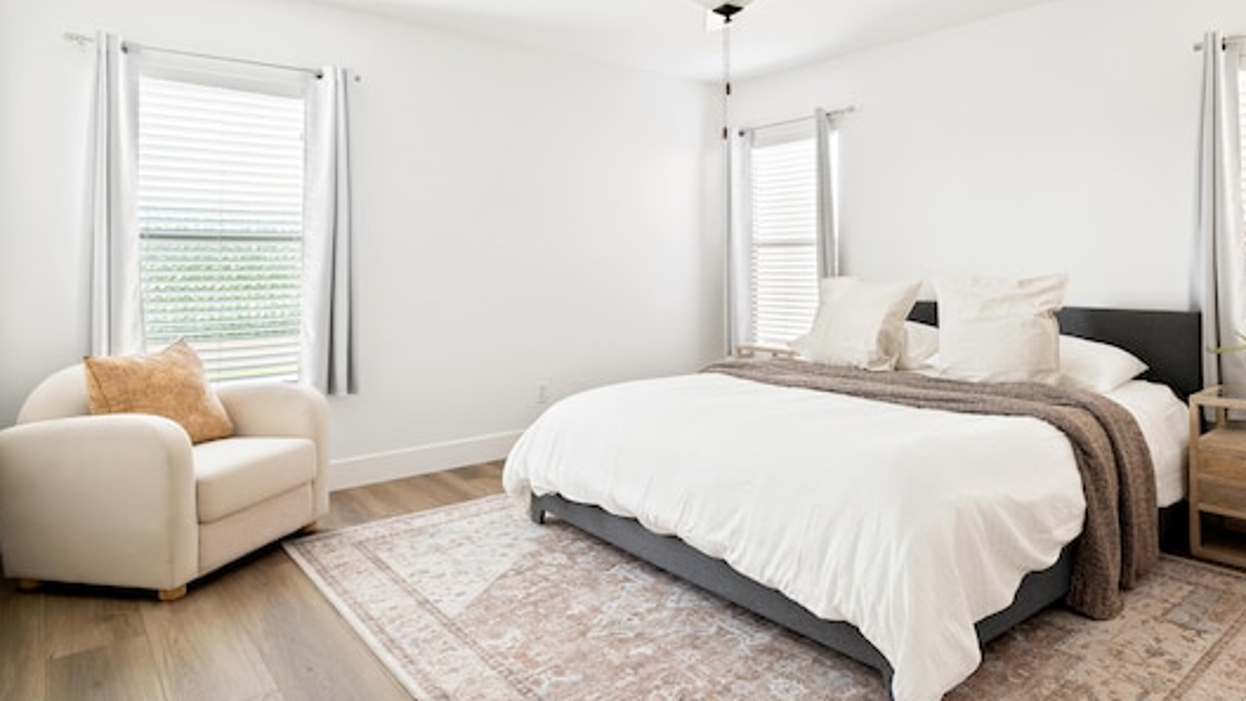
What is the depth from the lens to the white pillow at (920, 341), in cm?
399.2
